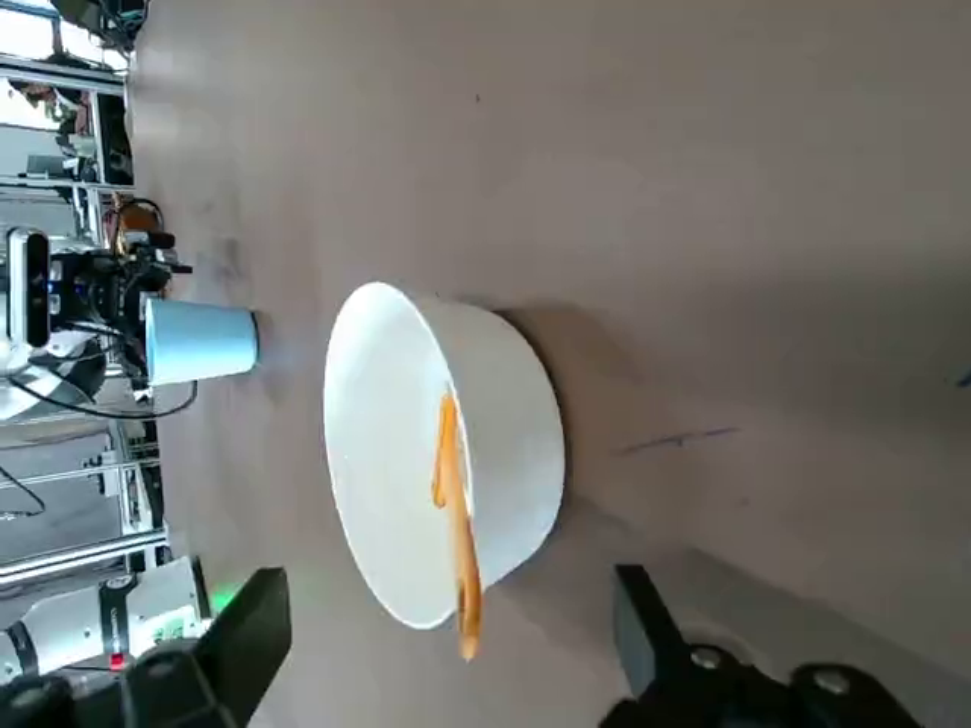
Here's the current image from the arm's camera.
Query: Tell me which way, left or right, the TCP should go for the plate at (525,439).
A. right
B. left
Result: A. right
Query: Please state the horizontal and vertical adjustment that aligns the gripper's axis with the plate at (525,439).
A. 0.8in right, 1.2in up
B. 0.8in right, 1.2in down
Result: A. 0.8in right, 1.2in up
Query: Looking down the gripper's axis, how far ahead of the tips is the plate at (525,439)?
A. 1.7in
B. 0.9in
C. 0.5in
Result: B. 0.9in
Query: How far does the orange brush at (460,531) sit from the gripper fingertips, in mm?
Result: 13mm
